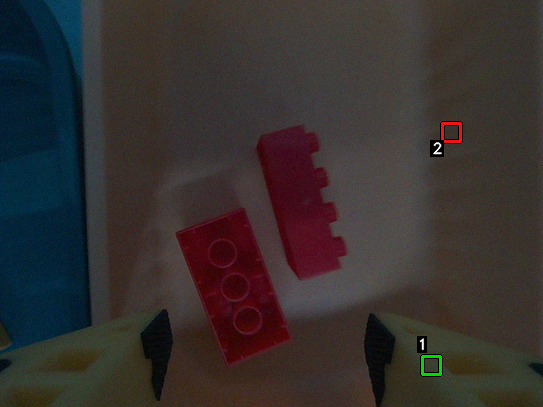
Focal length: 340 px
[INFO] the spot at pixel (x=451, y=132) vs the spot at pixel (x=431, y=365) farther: The spot at pixel (x=451, y=132)
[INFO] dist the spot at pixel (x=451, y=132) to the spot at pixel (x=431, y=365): 14 cm
